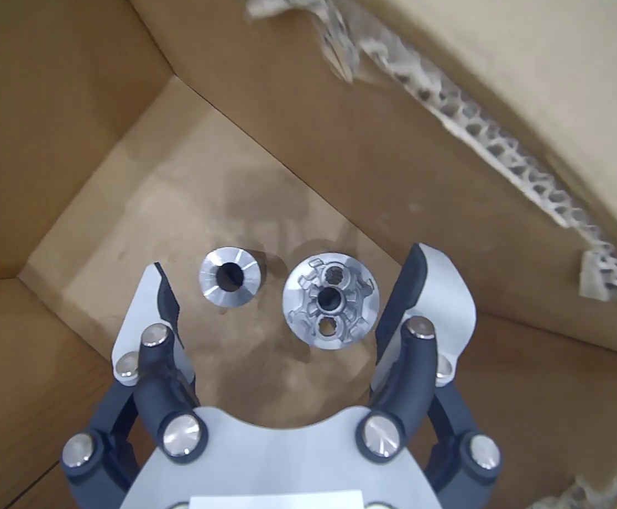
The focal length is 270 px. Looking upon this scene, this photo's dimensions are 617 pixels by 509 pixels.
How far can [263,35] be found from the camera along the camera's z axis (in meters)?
0.085

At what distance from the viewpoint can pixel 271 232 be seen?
21.6 centimetres

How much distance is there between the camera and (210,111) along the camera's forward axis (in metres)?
0.208

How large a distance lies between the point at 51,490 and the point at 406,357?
18.7cm

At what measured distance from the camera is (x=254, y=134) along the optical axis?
0.650ft

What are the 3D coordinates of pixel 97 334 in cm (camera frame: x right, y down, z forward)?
(-17.2, 6.7, 20.8)

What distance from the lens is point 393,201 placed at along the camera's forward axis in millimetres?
133

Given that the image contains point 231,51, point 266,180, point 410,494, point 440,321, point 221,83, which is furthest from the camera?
point 266,180

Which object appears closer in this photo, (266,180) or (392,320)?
(392,320)

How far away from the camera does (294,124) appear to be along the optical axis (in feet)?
0.437

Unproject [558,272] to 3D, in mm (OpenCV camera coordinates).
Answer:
(82, 6, 87)

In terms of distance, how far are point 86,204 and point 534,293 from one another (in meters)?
0.296

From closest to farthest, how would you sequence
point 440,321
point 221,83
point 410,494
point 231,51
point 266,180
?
point 410,494 → point 440,321 → point 231,51 → point 221,83 → point 266,180

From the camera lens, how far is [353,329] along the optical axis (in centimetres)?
16.2

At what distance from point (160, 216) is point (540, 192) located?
230mm

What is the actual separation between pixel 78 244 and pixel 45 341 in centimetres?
7.6

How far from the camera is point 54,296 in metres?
0.204

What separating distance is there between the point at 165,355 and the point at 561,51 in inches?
5.59

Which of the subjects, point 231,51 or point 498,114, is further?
point 231,51

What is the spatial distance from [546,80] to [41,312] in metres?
0.321

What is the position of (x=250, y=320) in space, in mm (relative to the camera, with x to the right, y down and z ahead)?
(-48, 55, 217)

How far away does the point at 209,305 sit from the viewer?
8.43 inches

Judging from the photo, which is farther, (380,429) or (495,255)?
(495,255)
